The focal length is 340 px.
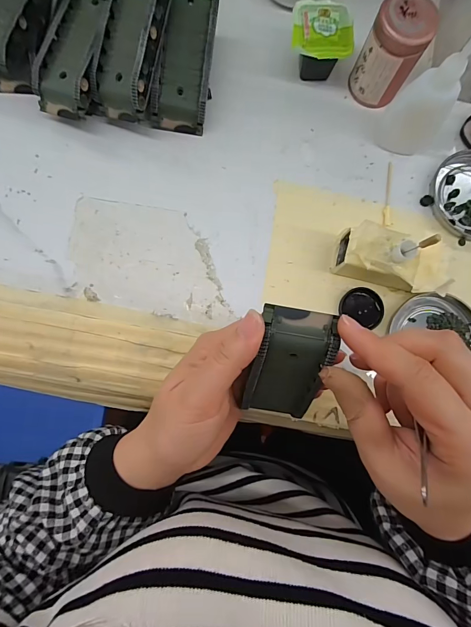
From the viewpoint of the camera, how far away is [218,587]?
171mm

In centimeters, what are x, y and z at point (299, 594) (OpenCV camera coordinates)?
(3.4, 14.7, 17.5)

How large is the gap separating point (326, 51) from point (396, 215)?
141 millimetres

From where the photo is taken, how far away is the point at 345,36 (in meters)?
0.272

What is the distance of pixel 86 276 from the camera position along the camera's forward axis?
0.913 feet

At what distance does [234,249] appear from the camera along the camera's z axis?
0.285 m

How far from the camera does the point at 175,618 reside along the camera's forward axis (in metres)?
0.156

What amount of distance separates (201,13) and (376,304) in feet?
0.888

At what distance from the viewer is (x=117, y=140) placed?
0.293 metres

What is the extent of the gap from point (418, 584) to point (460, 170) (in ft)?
1.049

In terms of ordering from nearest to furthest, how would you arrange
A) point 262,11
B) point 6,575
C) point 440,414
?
point 440,414 < point 6,575 < point 262,11

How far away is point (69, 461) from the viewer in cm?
23.9

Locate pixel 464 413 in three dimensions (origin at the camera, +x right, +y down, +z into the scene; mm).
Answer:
(101, 44, 147)

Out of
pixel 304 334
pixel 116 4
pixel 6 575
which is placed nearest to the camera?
pixel 304 334

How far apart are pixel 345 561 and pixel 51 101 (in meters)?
0.388

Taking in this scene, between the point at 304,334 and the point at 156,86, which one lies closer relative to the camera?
the point at 304,334

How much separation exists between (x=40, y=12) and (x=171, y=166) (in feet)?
0.525

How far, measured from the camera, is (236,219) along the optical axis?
288 millimetres

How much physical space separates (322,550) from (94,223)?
288 millimetres

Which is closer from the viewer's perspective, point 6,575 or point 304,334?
point 304,334

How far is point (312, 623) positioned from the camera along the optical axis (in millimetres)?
166

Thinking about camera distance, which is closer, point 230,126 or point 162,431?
point 162,431

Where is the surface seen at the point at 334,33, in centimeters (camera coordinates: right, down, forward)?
(7.9, -22.2, 27.1)
